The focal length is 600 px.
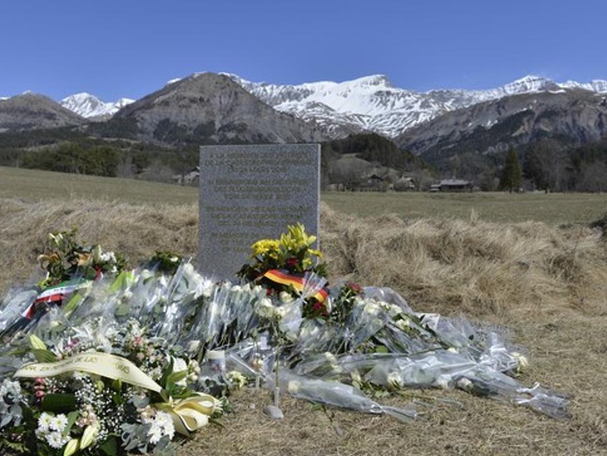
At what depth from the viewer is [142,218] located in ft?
37.6

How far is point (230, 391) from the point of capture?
423 centimetres

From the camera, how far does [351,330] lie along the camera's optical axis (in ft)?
15.7

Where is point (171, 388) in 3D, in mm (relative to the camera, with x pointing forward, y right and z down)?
(3479, -767, 934)

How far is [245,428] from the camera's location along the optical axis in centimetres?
366

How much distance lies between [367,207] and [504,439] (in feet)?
106

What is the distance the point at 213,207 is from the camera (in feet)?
26.8

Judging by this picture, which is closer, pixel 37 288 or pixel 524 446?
pixel 524 446

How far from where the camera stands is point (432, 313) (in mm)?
6808

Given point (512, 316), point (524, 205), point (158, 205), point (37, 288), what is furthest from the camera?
point (524, 205)

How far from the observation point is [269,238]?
7.88m

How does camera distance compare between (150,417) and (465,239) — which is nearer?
(150,417)

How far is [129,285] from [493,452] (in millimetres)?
3200

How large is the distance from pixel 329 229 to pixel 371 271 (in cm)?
190

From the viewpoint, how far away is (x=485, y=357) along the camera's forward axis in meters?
4.82

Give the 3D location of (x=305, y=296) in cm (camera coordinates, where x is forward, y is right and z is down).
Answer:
(505, 2, 57)

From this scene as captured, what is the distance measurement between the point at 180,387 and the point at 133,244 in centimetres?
735

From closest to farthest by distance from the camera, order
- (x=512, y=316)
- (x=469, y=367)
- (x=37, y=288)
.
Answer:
(x=469, y=367)
(x=37, y=288)
(x=512, y=316)

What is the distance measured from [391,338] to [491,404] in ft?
3.18

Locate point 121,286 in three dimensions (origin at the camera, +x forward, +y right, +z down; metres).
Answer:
(5.13, -1.56, 0.50)

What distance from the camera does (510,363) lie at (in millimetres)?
4767

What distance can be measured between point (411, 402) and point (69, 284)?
3264 millimetres

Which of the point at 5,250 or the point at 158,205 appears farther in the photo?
the point at 158,205
